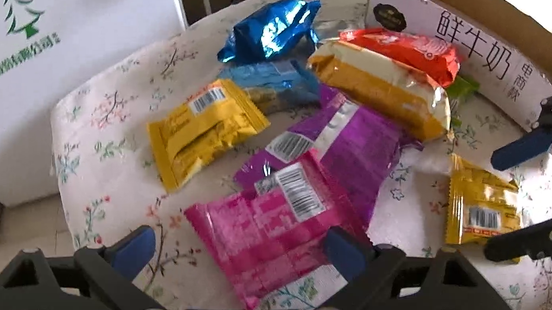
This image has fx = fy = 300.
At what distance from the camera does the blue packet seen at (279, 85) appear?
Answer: 9.0 inches
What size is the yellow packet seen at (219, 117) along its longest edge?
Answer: 3.3 inches
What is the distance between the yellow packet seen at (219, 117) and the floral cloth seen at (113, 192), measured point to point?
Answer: 4.0 inches
